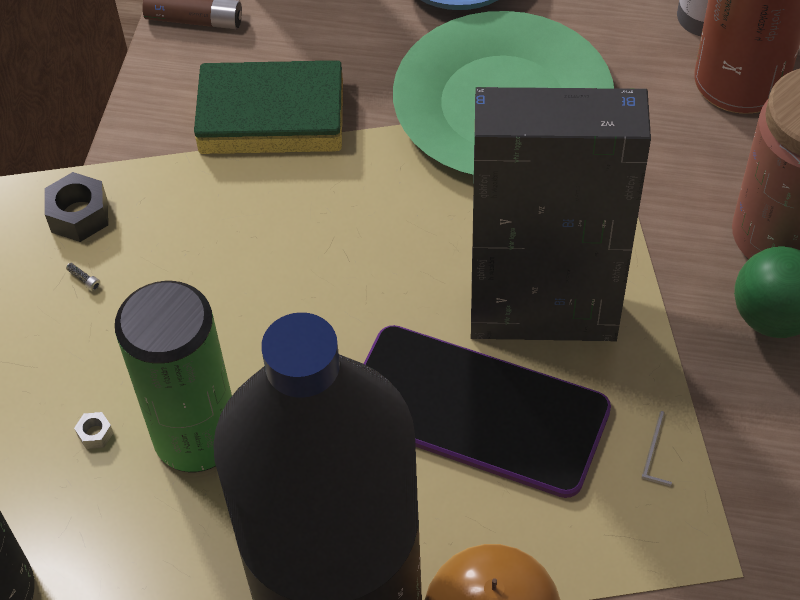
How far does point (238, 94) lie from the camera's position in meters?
1.053

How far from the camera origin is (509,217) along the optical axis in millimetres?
857

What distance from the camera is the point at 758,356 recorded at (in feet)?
3.127

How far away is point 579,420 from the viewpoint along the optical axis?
0.921m

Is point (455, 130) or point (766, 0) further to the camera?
point (455, 130)

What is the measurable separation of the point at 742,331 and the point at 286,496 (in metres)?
0.429

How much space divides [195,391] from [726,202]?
395 millimetres

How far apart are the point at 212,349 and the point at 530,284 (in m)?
0.201

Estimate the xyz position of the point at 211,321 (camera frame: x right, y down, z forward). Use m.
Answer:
(-0.102, 0.012, 0.822)

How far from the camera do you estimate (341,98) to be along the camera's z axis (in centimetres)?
106.0

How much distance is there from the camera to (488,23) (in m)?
1.100

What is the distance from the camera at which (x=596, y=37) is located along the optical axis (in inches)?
43.61

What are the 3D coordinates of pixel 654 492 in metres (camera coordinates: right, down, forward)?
(0.151, 0.114, 0.901)

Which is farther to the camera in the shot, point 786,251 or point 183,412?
point 786,251

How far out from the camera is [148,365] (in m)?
0.812

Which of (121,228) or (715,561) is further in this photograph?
(121,228)

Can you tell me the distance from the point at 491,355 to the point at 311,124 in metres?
0.209
